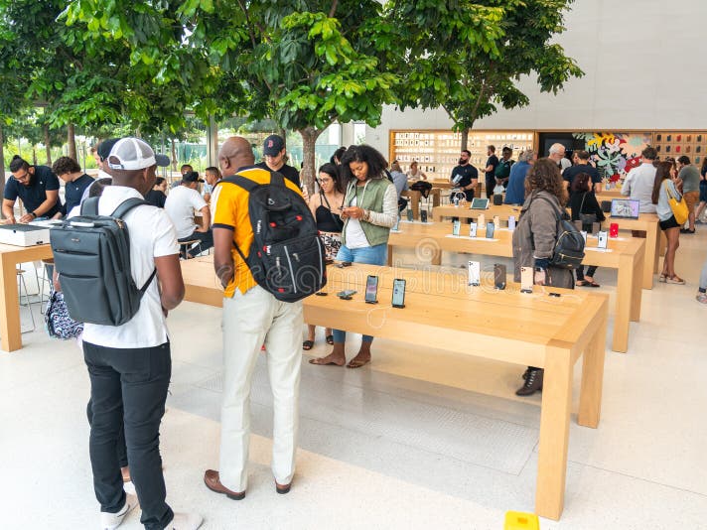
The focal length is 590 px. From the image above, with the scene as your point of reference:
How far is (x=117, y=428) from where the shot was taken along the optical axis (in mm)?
2211

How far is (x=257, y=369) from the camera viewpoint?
4026 mm

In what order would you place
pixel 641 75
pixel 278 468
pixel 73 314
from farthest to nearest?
pixel 641 75
pixel 278 468
pixel 73 314

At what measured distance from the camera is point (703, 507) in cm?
245

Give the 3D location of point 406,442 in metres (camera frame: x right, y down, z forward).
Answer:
(0.27, 0.90, 3.02)

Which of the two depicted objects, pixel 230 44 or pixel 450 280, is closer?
pixel 450 280

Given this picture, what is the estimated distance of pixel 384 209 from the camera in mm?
3983

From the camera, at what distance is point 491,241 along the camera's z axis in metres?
5.30

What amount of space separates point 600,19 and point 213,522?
46.0ft

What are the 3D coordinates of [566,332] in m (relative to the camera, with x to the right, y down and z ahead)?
(0.90, 0.29, 2.48)

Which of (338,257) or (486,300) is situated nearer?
(486,300)

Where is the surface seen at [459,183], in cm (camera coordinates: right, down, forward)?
(188, -145, 1050)

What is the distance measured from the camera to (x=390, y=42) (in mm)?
4995

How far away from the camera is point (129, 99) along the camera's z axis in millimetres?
6244

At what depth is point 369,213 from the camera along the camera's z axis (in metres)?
3.90

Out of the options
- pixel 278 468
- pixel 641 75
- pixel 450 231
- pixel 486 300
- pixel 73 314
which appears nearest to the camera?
pixel 73 314

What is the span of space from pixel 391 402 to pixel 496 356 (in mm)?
1198

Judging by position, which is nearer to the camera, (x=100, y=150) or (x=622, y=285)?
(x=100, y=150)

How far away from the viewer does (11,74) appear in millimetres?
6221

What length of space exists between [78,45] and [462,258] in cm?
532

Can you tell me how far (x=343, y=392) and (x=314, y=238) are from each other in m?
1.59

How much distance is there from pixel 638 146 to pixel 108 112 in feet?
38.6

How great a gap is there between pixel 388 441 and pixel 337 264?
49.3 inches
